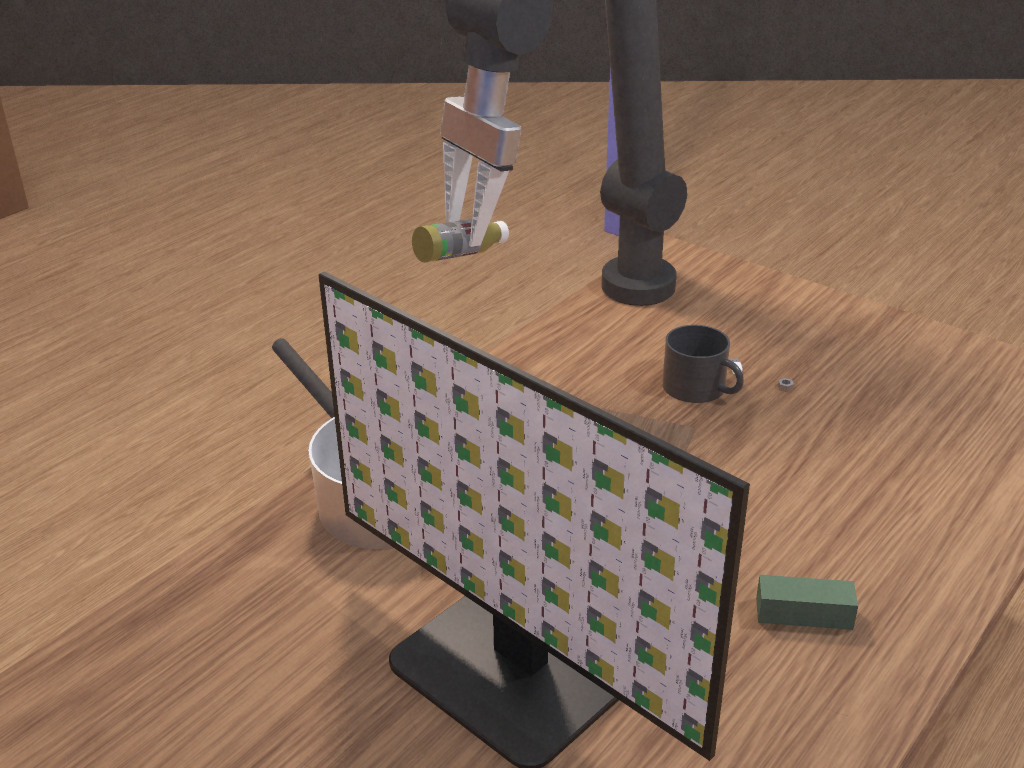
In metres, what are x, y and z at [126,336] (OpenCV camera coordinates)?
(-1.000, -0.123, 3.057)

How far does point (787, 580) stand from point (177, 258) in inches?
100.01

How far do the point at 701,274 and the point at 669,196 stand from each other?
0.694ft

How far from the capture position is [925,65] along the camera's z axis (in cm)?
460.6

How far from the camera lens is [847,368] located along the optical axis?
173.0 centimetres

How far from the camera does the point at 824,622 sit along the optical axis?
4.228 ft

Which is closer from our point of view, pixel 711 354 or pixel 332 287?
pixel 332 287

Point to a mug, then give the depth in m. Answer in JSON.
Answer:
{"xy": [698, 371], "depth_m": 1.629}

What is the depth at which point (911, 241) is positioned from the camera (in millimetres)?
3467

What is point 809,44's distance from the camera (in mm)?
4564

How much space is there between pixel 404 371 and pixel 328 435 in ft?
1.188

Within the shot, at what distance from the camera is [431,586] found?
135.4 cm

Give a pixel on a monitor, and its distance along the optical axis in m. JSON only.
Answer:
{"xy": [533, 537], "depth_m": 1.101}

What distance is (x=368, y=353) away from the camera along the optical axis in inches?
46.02

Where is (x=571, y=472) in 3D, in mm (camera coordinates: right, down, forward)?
(52, 77, 1021)

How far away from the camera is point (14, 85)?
184.15 inches

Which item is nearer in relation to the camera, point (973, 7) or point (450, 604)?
point (450, 604)

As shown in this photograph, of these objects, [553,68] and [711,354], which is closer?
[711,354]

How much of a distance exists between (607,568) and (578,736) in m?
0.227
